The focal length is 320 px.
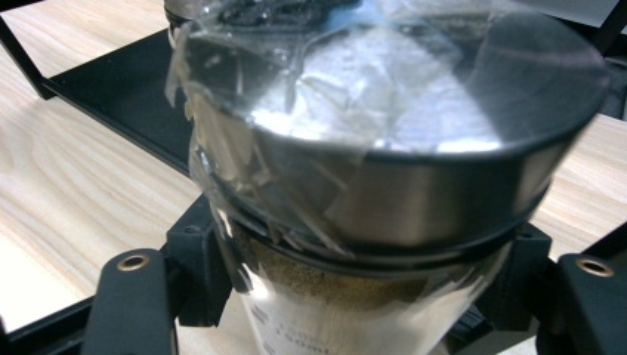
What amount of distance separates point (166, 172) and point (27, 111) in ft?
0.56

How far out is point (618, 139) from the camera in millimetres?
323

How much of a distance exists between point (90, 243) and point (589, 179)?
404 millimetres

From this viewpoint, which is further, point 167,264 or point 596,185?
point 596,185

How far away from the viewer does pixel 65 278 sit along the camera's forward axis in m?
0.20

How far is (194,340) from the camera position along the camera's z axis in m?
0.18

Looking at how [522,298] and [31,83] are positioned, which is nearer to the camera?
[522,298]

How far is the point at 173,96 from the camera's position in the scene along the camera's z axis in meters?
0.30

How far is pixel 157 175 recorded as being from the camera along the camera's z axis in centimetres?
26.2

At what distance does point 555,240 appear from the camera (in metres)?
0.24

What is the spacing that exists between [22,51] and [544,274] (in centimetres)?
40.9

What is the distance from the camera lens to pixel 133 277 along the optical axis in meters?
0.06

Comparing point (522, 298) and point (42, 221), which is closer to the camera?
point (522, 298)

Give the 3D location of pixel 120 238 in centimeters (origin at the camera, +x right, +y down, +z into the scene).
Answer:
(-13.3, 4.3, 22.1)

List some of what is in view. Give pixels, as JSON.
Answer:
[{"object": "glass jar", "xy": [385, 148]}]

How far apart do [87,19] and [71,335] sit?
533mm

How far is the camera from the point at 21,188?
24.5 centimetres

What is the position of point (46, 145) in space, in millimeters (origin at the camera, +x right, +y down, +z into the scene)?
(-232, -27, 278)
